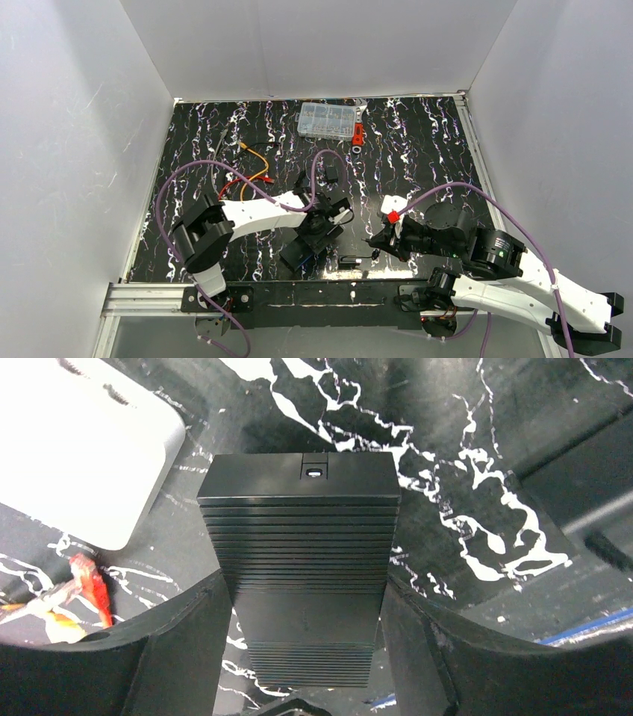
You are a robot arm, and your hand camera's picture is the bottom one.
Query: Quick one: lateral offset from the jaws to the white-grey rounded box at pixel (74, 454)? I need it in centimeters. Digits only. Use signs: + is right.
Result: -8.4
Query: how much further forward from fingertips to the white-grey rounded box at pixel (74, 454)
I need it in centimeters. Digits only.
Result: 1.6
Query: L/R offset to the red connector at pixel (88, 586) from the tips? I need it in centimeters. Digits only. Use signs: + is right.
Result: -12.4
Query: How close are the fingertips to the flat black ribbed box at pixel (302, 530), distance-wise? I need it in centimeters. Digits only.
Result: 4.5
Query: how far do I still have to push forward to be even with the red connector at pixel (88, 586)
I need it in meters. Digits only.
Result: 0.014
